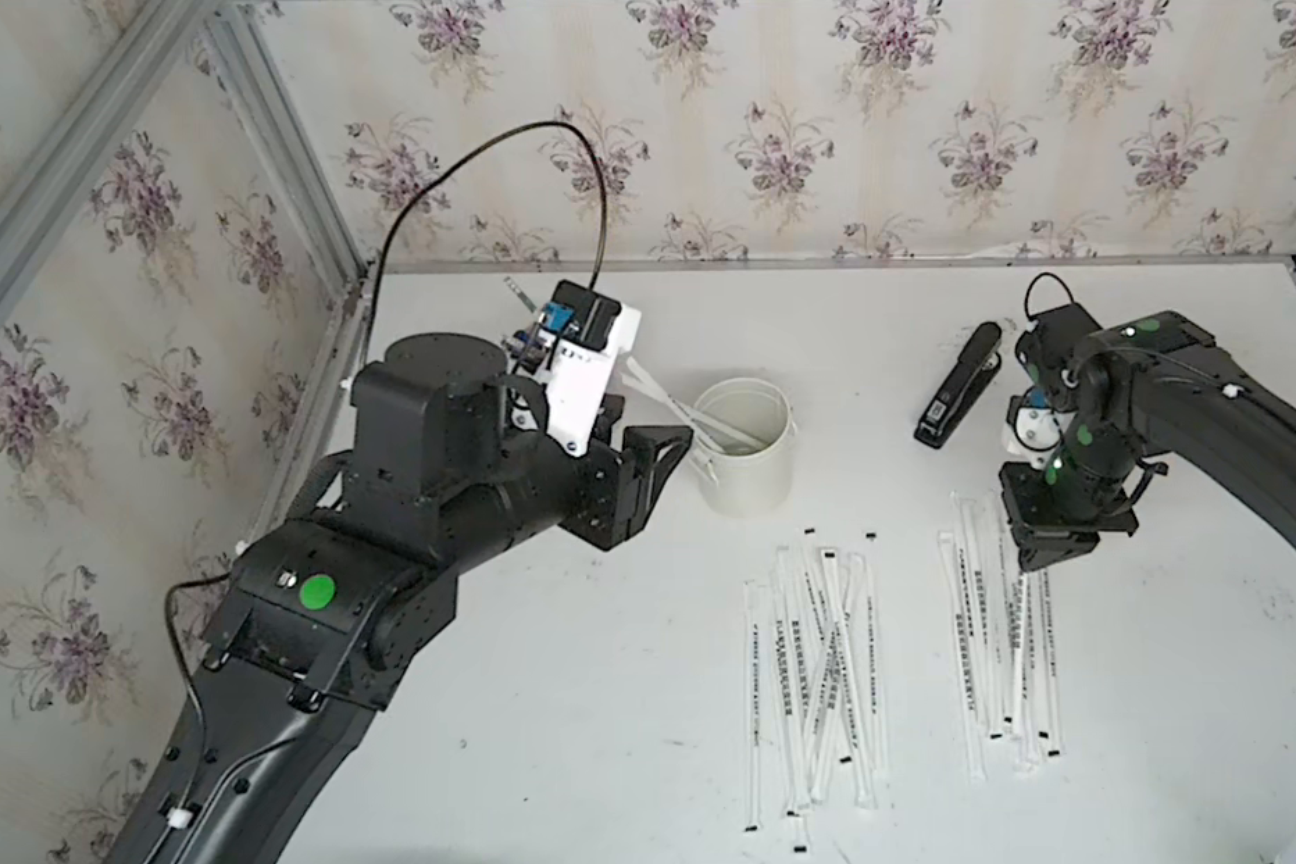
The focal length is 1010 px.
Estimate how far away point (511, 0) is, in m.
1.017
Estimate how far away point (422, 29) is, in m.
1.028
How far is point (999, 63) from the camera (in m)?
1.084
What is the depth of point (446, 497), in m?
0.480
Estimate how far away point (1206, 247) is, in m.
1.281
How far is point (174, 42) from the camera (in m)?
0.873
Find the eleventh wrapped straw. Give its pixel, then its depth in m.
(871, 584), 0.957 m
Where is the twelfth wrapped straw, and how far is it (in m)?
(779, 552), 0.986 m
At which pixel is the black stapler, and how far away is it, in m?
(970, 377), 1.085 m
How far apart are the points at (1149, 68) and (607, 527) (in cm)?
81.3
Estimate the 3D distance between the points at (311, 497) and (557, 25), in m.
0.689
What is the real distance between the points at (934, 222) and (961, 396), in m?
0.263
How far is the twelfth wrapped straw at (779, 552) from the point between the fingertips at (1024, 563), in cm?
23.9
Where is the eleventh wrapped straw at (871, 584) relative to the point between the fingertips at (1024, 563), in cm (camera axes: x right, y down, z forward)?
-12.8, 3.5, 7.4
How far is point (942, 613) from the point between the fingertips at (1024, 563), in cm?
10.5
